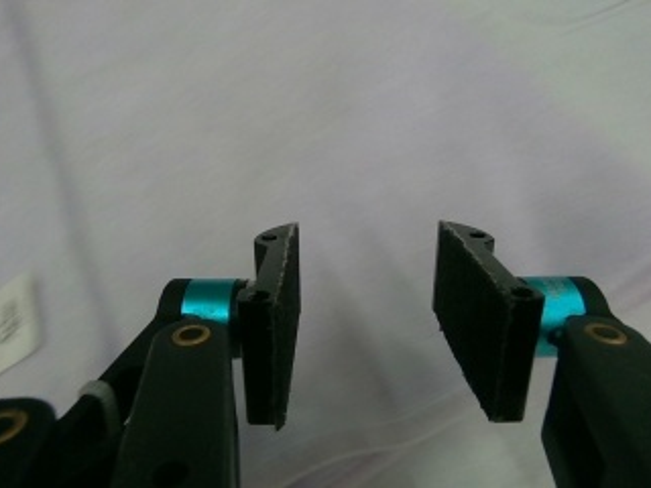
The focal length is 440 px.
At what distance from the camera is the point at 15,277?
0.495ft

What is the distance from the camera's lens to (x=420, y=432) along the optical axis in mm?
115

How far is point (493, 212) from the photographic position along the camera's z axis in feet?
0.492

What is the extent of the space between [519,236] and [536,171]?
3.0 centimetres

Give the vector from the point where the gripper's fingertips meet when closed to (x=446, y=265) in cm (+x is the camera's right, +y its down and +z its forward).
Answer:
(1.9, -0.2, -1.4)

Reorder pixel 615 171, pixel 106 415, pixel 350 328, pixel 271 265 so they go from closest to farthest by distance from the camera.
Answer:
1. pixel 106 415
2. pixel 271 265
3. pixel 350 328
4. pixel 615 171

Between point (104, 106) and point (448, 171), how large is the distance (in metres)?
0.152

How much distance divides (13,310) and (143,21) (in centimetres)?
16.5

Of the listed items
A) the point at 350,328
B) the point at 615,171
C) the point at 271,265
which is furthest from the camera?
the point at 615,171

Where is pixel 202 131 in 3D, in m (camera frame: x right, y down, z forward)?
(-0.051, -0.047, 0.183)

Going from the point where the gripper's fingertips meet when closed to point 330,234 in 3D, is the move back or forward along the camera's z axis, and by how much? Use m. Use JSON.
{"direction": "forward", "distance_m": 0.038}

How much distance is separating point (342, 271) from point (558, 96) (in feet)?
0.383

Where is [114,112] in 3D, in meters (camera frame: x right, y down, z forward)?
(-0.093, -0.058, 0.194)

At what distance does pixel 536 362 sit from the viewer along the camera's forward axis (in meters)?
0.101

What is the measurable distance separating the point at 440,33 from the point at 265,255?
0.165m

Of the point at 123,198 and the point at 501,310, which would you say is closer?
the point at 501,310

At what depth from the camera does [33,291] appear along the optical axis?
147 millimetres

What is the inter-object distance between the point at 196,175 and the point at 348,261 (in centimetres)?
7.0

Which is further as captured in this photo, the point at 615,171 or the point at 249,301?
the point at 615,171

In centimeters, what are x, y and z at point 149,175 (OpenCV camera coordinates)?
(-6.9, -2.7, 17.2)

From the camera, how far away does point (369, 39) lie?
0.206 m

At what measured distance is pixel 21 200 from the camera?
17.1 centimetres

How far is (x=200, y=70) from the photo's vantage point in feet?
0.673

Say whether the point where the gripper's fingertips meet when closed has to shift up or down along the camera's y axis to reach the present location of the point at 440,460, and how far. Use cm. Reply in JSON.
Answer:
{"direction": "down", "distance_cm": 4.8}

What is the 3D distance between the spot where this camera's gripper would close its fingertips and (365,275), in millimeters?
29

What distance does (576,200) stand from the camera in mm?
150
